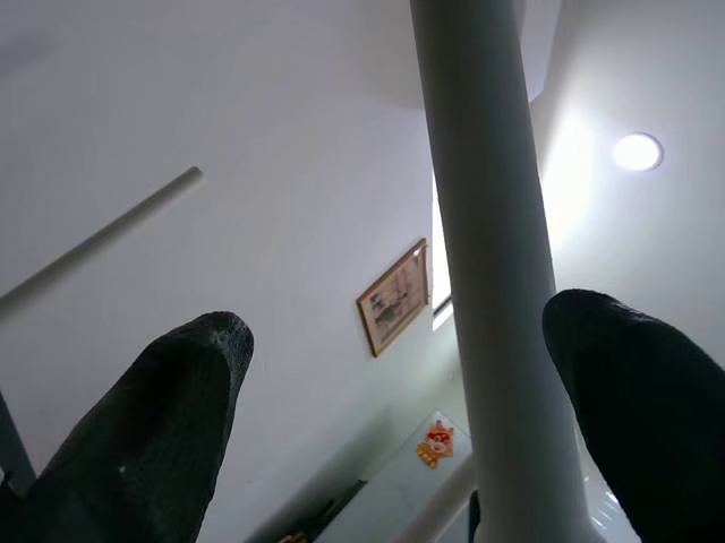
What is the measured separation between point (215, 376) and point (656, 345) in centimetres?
7.1

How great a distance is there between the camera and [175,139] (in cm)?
76.7

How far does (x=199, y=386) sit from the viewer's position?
73mm

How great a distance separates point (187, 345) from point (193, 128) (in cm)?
78.6

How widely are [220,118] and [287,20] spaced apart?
0.202 m

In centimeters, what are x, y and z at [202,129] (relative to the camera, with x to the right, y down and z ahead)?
(-27.9, -24.3, 78.2)

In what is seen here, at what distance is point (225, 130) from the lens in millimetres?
801

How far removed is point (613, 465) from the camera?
0.075 metres

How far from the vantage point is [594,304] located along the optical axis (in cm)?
8.7

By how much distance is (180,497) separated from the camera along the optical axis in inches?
2.58

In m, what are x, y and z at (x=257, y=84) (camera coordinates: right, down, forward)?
(-0.190, -0.328, 0.801)

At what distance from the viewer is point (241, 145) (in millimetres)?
826

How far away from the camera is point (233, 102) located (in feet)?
2.599

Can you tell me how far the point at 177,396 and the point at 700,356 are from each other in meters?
0.078

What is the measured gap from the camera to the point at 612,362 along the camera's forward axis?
0.245 ft

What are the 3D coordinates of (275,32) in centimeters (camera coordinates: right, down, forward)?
(-15.6, -41.1, 78.6)
